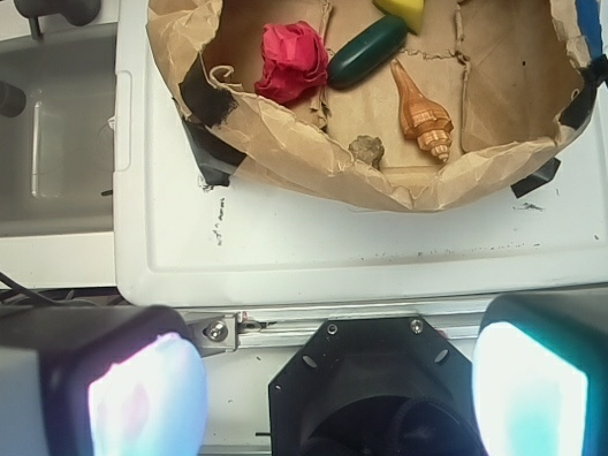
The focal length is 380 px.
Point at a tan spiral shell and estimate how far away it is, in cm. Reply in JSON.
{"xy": [425, 120], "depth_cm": 26.3}
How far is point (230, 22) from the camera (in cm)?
30.3
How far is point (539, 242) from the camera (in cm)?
28.2
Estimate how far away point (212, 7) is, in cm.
20.5
